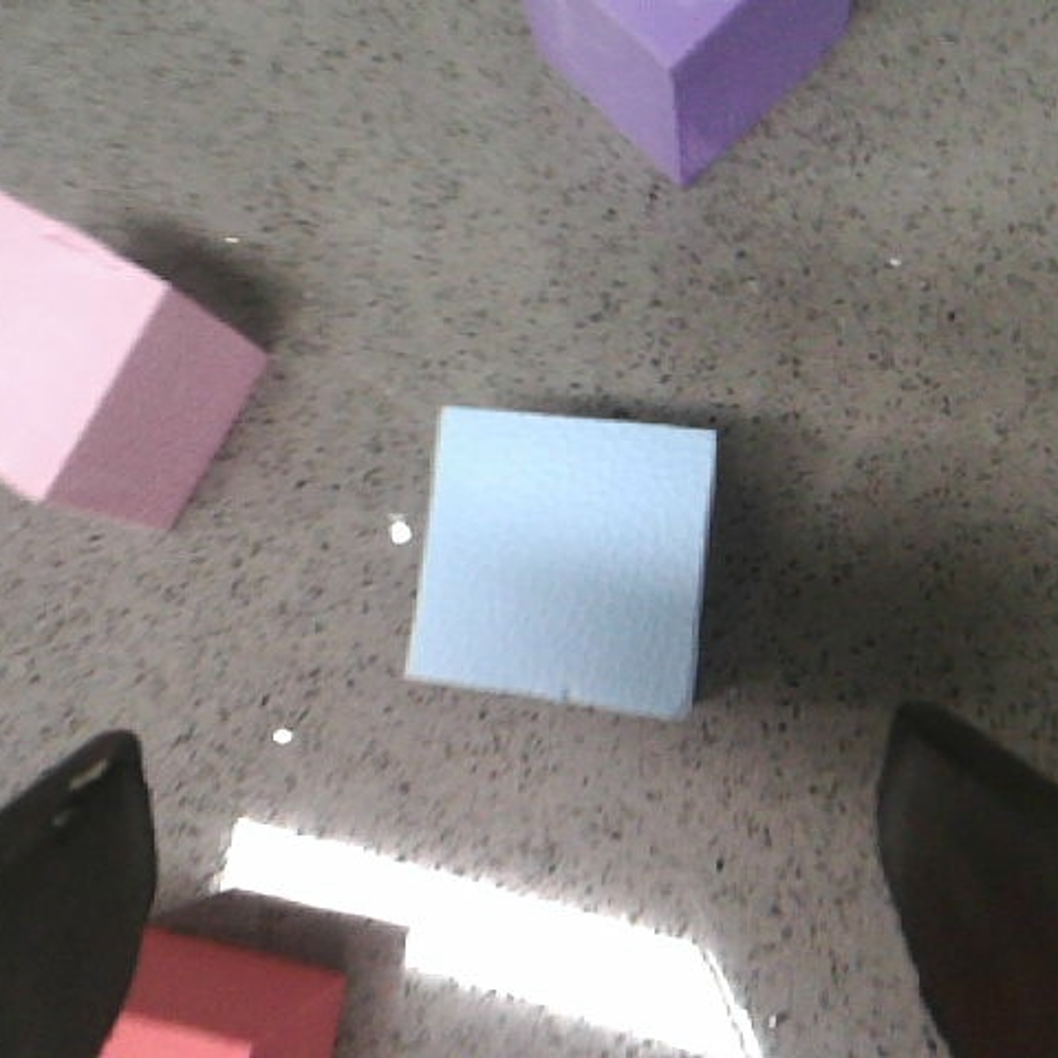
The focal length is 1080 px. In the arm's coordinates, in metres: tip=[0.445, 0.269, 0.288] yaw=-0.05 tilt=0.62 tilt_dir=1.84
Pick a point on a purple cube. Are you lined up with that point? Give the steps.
Purple cube: at (682, 76)
Spot straight below the gripper: (677, 772)
Offset right in the image ≈ 0.014 m
Offset up in the image ≈ 0.152 m
Image right, in the arm's axes = (cos(yaw), sin(yaw)) = (cos(-0.05), sin(-0.05)) = (0.999, -0.050)
Image up, in the arm's axes = (-sin(yaw), cos(yaw)) = (0.050, 0.999)
Move = offset right × image right + offset up × image up = 0.014 × (0.999, -0.050) + 0.152 × (0.050, 0.999) = (0.022, 0.151) m
Target = tip + move = (0.445, 0.269) + (0.022, 0.151) = (0.467, 0.420) m
Length of the move = √(0.022² + 0.151²) = 0.153 m
Lined up (within 0.02 m)? 0.153 ≥ 0.02, so no
